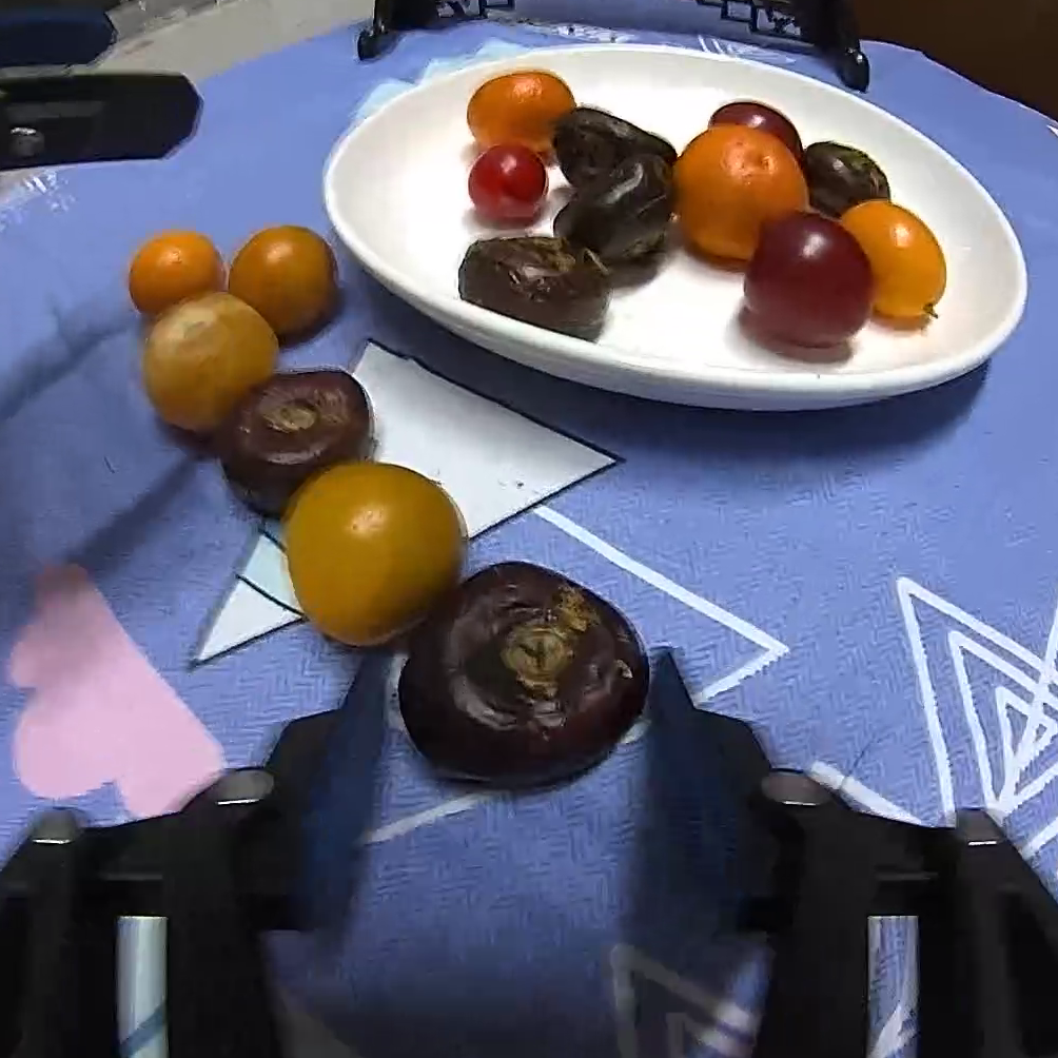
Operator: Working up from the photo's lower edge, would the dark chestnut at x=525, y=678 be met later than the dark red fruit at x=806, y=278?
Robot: No
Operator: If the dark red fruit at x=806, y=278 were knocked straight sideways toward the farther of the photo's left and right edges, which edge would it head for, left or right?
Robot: Left
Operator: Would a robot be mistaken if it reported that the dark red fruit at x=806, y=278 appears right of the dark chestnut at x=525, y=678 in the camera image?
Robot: No
